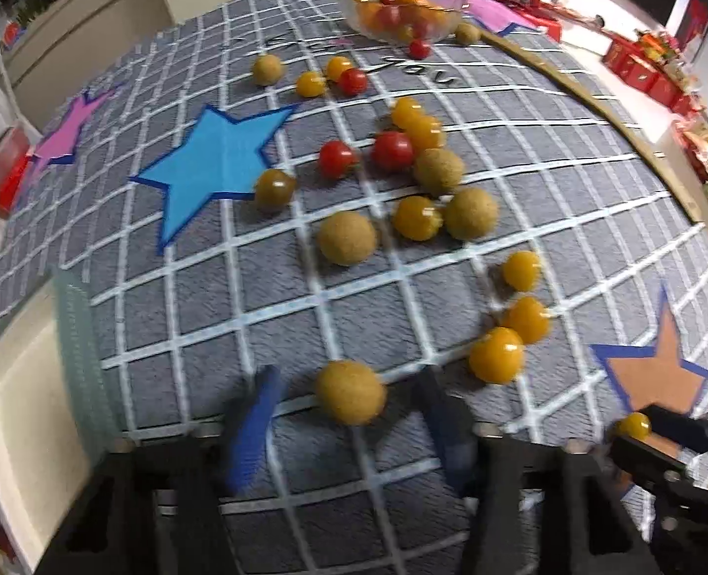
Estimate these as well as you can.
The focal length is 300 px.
Can you tell if the tan longan @ <350, 392> is more than 200 mm away from the camera?
(A) No
(B) Yes

(A) No

I want to know how far the surface at <329, 212> is from the camera.
(A) 652 mm
(B) 153 mm
(C) 316 mm

(B) 153 mm

Need the closer of the surface at <172, 306> and the blue star @ <215, 172> to the camera.
(A) the blue star @ <215, 172>
(B) the surface at <172, 306>

(B) the surface at <172, 306>

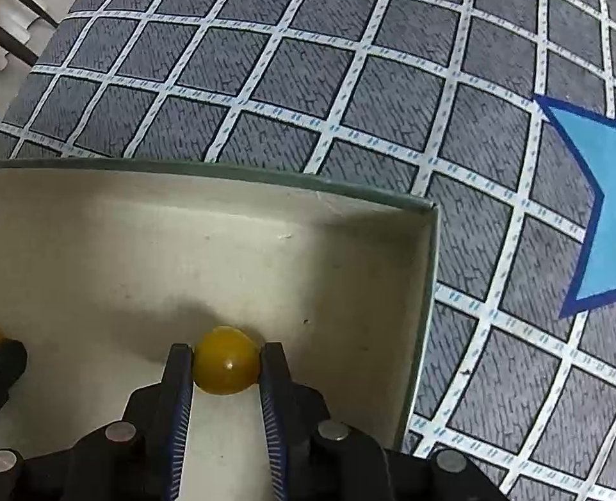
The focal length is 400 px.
Can you tell if the surface at <289, 230> is more than 72 mm away from the camera?
(A) No
(B) Yes

(B) Yes

I want to know how far the surface at <529, 95> is from the camera.
(A) 139 mm
(B) 64 mm

(A) 139 mm

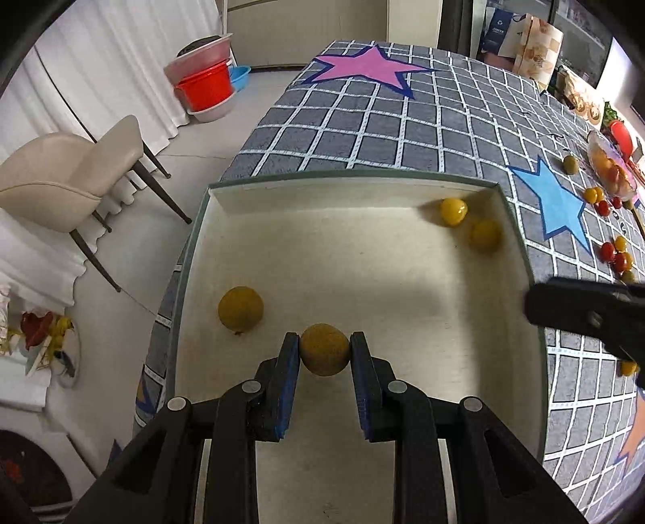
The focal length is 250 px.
Can you tell if the surface at <282, 84> is more than 2000 mm away from the camera?
(A) No
(B) Yes

(A) No

I want to know how far the pink star @ <363, 71> is from the camera.
(A) 135 mm
(B) 275 mm

(B) 275 mm

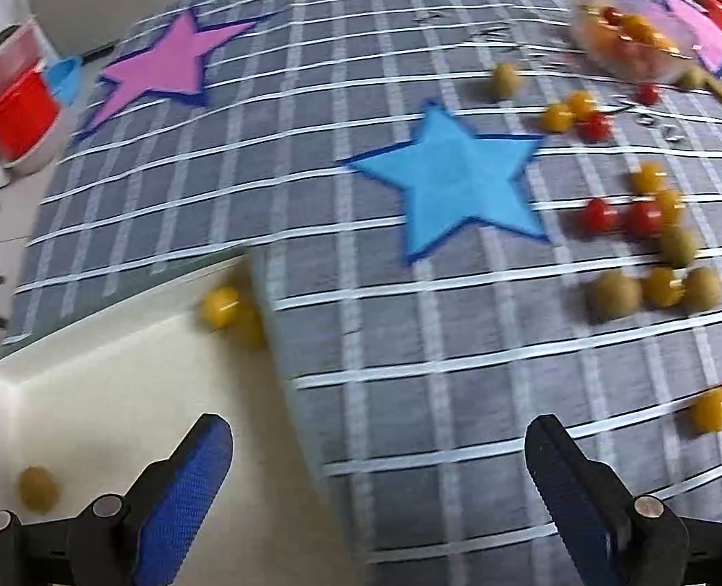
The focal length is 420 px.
Can you tell if the checked tablecloth @ <373, 315> is more than 100 mm away from the camera?
(A) No
(B) Yes

(B) Yes

I want to know how far the surface at <690, 514> is from the camera.
(A) 15 mm
(B) 144 mm
(C) 32 mm
(D) 68 mm

(B) 144 mm

